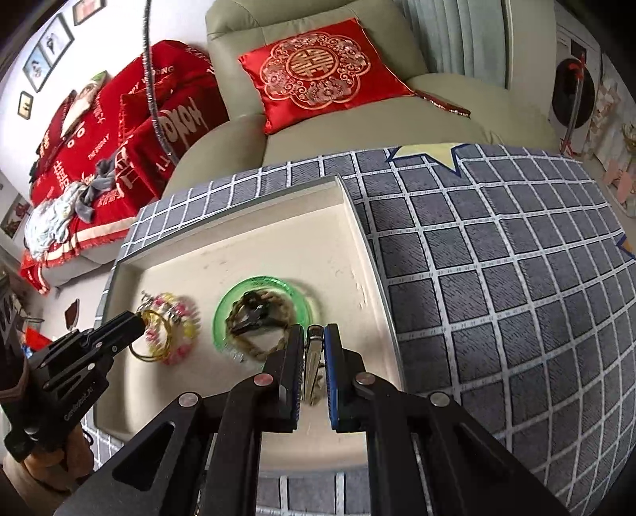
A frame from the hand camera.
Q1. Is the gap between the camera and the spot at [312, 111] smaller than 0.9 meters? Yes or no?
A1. Yes.

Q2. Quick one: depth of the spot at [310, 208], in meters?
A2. About 0.224 meters.

